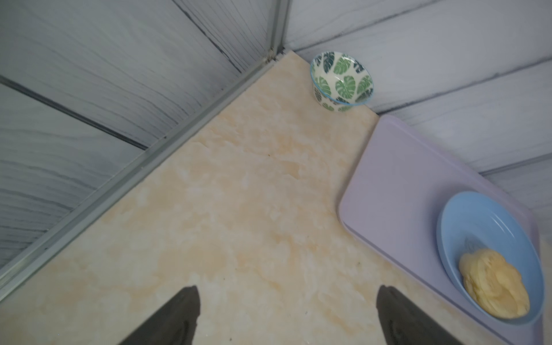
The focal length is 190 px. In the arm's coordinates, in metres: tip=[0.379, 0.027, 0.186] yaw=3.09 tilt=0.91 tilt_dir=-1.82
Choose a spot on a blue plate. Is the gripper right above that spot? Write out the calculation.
Blue plate: pixel (476, 224)
Spot straight below the gripper: (248, 281)
Gap right in the image ≈ 0.408 m
Gap up in the image ≈ 0.086 m
Image right, in the arm's axes = (cos(yaw), sin(yaw)) = (cos(3.09), sin(3.09)) = (-0.999, 0.052)
Image up, in the arm's axes = (-sin(yaw), cos(yaw)) = (-0.052, -0.999)
Move = gap right × image right + gap up × image up = 0.408 × (-0.999, 0.052) + 0.086 × (-0.052, -0.999) = (-0.412, -0.065) m
New position = tip + move = (0.379, 0.027) + (-0.412, -0.065) = (-0.033, -0.038) m
Length of the move = √((-0.412)² + (-0.065)²) = 0.417 m
Lined up (within 0.02 m)? 0.417 ≥ 0.02, so no
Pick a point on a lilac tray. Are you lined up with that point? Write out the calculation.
Lilac tray: pixel (407, 177)
Spot straight below the gripper: (248, 281)
Gap right in the image ≈ 0.284 m
Gap up in the image ≈ 0.164 m
Image right, in the arm's axes = (cos(yaw), sin(yaw)) = (cos(3.09), sin(3.09)) = (-0.999, 0.052)
Image up, in the arm's axes = (-sin(yaw), cos(yaw)) = (-0.052, -0.999)
Move = gap right × image right + gap up × image up = 0.284 × (-0.999, 0.052) + 0.164 × (-0.052, -0.999) = (-0.292, -0.149) m
New position = tip + move = (0.379, 0.027) + (-0.292, -0.149) = (0.087, -0.122) m
Length of the move = √((-0.292)² + (-0.149)²) = 0.328 m
Lined up (within 0.02 m)? 0.328 ≥ 0.02, so no
